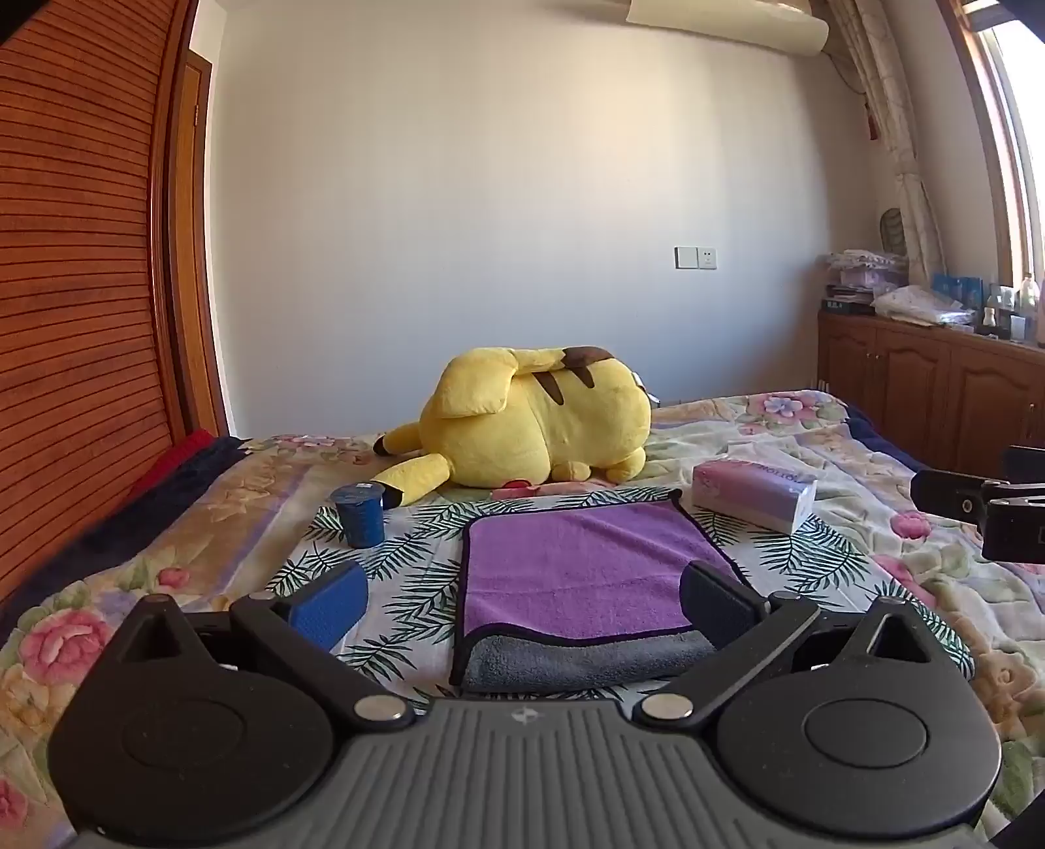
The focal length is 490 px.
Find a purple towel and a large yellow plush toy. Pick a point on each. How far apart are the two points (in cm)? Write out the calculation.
Purple towel: pixel (589, 578), depth ≈ 47.5 cm
Large yellow plush toy: pixel (560, 414), depth ≈ 77.5 cm
Gap in the image plane ≈ 18.8 cm
Depth gap = 77.5 - 47.5 = 30.0 cm
Distance = sqrt(gap in the image plane^2 + depth gap^2) = sqrt(18.8^2 + 30.0^2) = 35.4 cm
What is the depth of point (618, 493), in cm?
68.5
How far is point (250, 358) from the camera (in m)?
1.70
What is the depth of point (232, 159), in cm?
142.3
